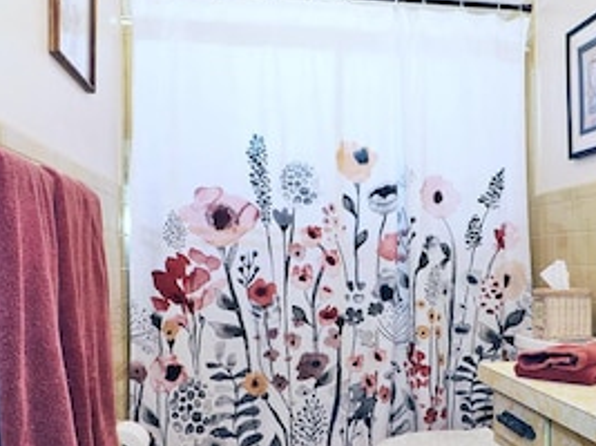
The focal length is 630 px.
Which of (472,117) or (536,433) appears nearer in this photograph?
(536,433)

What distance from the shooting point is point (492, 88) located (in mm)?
2303

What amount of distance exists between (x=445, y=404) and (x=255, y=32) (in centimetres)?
148

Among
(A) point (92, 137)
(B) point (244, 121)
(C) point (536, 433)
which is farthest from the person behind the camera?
(B) point (244, 121)

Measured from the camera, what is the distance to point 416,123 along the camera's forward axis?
7.47 feet

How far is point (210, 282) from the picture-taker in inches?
85.5

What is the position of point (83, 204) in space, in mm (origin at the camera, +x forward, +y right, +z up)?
(1280, -398, 31)

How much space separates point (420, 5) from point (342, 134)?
568 mm

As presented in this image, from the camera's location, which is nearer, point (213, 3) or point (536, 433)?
point (536, 433)

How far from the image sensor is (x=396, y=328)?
2.22m

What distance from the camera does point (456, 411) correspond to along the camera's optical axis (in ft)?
7.22

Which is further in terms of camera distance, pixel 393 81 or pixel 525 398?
pixel 393 81

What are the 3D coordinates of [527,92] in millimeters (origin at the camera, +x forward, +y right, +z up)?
(2393, 910, 509)

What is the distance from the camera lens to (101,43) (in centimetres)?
200

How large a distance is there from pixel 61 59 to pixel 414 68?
1.23 metres

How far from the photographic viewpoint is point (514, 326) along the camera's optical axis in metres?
2.22

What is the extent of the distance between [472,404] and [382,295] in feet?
1.73

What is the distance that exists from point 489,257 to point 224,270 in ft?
3.11

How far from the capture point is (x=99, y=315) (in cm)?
132

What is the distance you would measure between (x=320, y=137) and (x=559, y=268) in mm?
937

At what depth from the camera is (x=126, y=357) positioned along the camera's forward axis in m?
2.15

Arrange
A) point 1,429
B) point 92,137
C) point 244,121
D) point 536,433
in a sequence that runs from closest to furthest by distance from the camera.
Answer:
point 1,429
point 536,433
point 92,137
point 244,121

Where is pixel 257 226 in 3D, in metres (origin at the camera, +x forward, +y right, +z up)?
(2.20, -0.12, -0.02)
